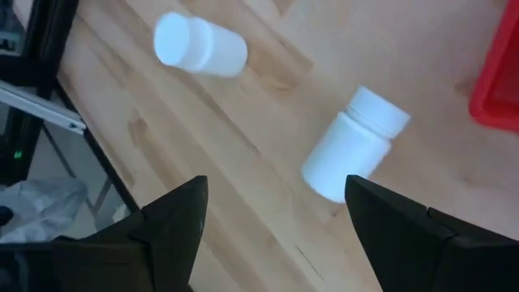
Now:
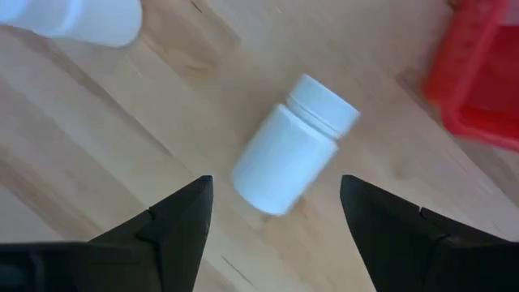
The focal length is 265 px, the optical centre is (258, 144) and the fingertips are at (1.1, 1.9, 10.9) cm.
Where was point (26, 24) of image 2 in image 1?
[181, 63]
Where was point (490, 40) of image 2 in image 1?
[511, 31]
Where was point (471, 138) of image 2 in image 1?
[504, 128]
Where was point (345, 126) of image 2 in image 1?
[396, 128]
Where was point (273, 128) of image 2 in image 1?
[335, 131]
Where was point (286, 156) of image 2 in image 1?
[343, 152]
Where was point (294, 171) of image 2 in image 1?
[350, 164]
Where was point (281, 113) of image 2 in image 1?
[341, 119]
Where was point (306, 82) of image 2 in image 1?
[360, 91]
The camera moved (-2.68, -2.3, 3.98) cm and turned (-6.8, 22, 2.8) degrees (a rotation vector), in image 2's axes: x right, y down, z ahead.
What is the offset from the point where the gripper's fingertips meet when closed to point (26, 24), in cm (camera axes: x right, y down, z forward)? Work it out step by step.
Match in image 1: (181, 63)
Lens distortion: small, but the point shifts too little to triangulate reliably
Depth by eye: about 10.9 cm
Right of the camera = (x - centre x) * depth / focal length = (26 - 258) * 10.9 / 265 = -9.5 cm
Down from the camera = (y - centre y) * depth / focal length = (24 - 144) * 10.9 / 265 = -4.9 cm
Offset = (right, down, depth) - fingertips = (-9.5, -4.9, 10.9) - (1.1, 1.9, 10.9) = (-10.6, -6.8, 0.0) cm
Would closing now pinch that exact spot? no
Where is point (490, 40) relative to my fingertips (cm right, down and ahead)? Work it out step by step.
Match in image 1: (511, 31)
Lens distortion: small
Without the rotation = (511, 31) rotated by (6.8, -22, -2.8) degrees = (366, 15)
Shift in x = 366 - 490 = -124 px
Pixels from centre = 366 - 258 = 108 px
Depth = (focal length * move right - pixels from centre * move ahead) / shift = (265 * (-2.68) - 108 * 3.98) / (-124) = (-710.2 - 429.84) / (-124) = -1140.04 / (-124) = 9.2 cm
Right of the camera: about 8.2 cm
Down from the camera: about -3.6 cm
Offset = (right, down, depth) - fingertips = (8.2, -3.6, 9.2) - (1.1, 1.9, 10.9) = (7.1, -5.5, -1.7) cm
Would closing now pinch that exact spot? no
